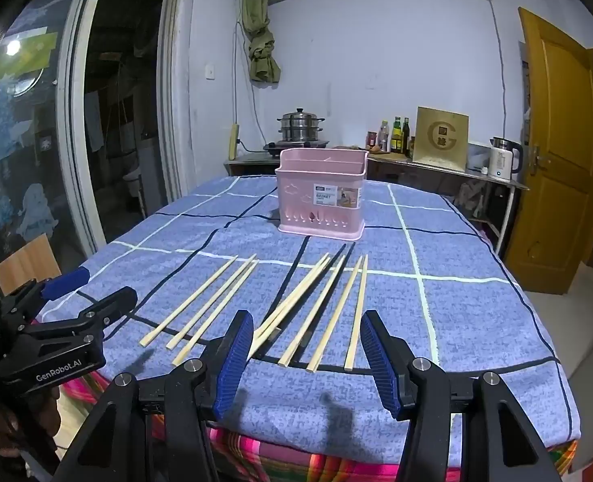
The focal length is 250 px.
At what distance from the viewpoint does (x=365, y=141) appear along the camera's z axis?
5.322 feet

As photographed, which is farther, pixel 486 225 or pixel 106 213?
pixel 106 213

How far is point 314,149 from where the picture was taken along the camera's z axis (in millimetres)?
457

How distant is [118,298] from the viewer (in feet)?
0.472

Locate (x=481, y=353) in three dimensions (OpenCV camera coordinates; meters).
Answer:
(0.180, 0.108, 0.174)

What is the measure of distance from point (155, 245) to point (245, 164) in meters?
1.163

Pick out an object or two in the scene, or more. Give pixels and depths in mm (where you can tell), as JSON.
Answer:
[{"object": "yellow door", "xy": [557, 152]}, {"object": "pink utensil basket", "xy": [320, 196], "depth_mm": 396}]

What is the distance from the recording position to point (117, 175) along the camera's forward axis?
2727 millimetres

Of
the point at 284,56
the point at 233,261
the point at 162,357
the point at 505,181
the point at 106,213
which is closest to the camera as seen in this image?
the point at 162,357

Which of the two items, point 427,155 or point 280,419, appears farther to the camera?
point 427,155

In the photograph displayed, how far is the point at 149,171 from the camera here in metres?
1.748

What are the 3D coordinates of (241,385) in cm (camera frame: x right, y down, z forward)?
(-4.6, 11.7, 17.6)

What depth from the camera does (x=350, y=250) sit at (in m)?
0.367

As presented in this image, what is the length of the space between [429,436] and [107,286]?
41.4cm

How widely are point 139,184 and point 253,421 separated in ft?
8.792

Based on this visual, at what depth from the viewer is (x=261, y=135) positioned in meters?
1.810

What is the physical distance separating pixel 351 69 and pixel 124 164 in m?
2.981

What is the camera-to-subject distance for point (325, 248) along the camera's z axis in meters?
0.381
